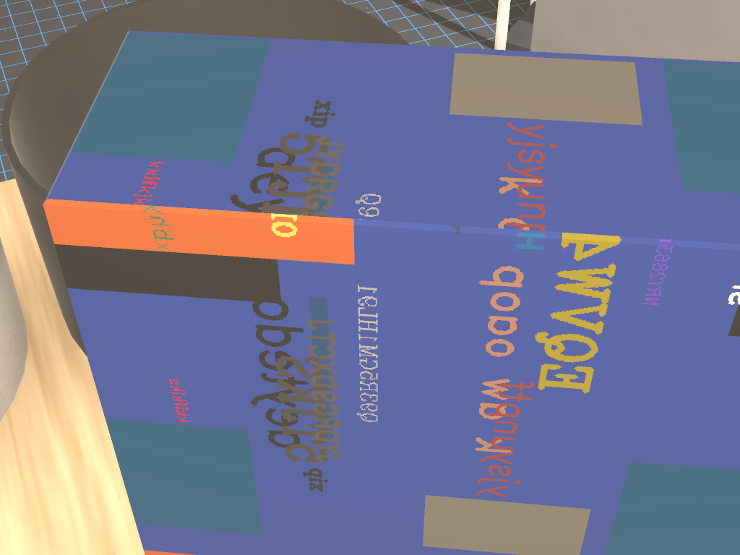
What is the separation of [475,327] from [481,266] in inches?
0.64

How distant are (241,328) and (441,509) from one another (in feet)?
0.24

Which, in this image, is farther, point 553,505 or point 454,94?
point 553,505

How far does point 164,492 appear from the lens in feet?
0.85

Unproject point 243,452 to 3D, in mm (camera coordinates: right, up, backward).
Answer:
(-29, -40, -245)

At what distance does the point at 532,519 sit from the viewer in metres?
0.25

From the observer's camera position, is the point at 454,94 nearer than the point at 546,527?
Yes

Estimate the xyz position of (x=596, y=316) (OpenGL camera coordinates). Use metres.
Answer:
(0.043, -0.007, -0.202)

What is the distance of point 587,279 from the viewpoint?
0.643 ft

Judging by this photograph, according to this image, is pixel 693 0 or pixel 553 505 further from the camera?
pixel 693 0

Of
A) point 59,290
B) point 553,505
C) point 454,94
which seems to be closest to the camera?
point 454,94

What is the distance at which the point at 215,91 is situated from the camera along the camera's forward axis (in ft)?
0.72

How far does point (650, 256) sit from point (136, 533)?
0.27m

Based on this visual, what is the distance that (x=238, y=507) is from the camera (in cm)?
26.2

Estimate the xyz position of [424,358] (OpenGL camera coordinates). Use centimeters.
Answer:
(1.1, -1.6, -21.6)

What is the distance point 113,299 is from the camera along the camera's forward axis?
213 millimetres

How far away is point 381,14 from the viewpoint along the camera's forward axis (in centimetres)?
189.2

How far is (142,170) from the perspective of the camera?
20.3cm

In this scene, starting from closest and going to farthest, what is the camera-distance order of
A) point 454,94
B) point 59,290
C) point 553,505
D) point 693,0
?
point 454,94, point 553,505, point 59,290, point 693,0

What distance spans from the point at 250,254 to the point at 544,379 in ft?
0.21

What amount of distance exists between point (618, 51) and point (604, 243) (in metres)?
0.38

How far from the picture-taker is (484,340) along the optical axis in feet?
0.69

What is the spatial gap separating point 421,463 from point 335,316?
5.0 centimetres
